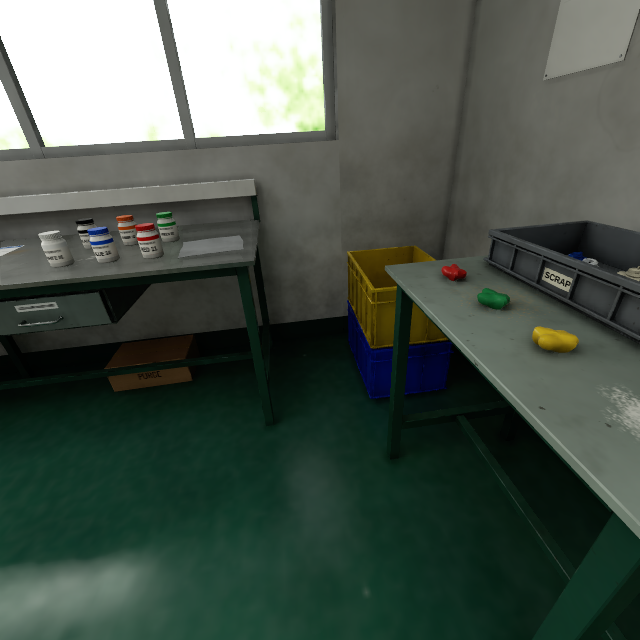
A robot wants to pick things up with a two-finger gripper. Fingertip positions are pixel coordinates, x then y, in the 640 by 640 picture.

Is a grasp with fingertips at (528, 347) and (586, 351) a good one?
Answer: Yes

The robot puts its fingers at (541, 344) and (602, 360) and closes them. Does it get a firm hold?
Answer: No

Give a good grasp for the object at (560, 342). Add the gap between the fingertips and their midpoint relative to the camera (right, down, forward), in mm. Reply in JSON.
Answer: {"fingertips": [[525, 340], [582, 351]], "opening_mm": 81, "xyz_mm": [398, 43, 548]}

